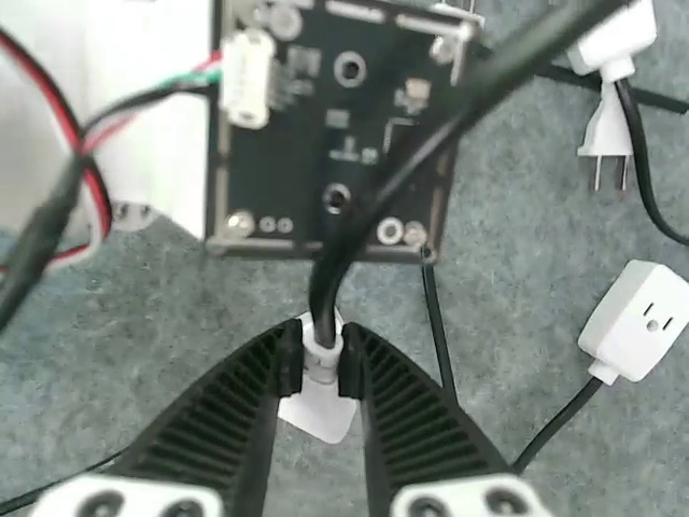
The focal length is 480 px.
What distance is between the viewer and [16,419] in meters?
0.215

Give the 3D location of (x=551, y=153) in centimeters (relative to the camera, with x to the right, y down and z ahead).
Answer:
(8.8, -4.7, 21.9)

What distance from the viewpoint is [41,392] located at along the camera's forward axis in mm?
214

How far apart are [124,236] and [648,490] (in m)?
0.285

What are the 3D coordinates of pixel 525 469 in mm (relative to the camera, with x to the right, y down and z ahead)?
(85, 104, 242)

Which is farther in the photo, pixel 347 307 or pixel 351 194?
pixel 347 307

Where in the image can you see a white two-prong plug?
(320, 415)

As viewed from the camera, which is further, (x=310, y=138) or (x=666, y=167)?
(x=666, y=167)

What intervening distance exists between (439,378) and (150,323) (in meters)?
0.134

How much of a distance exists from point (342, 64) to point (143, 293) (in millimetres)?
173

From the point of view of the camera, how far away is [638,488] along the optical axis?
25.0 cm

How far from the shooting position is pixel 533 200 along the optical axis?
8.72 inches

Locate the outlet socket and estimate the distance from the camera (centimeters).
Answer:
(644, 318), 21.5 centimeters

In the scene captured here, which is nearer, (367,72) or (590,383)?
(367,72)

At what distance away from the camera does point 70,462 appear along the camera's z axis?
0.722 feet

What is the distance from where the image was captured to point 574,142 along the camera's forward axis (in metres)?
0.219

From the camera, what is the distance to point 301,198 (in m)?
0.074

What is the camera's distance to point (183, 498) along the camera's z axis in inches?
2.83

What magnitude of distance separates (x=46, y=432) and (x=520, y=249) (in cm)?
22.9
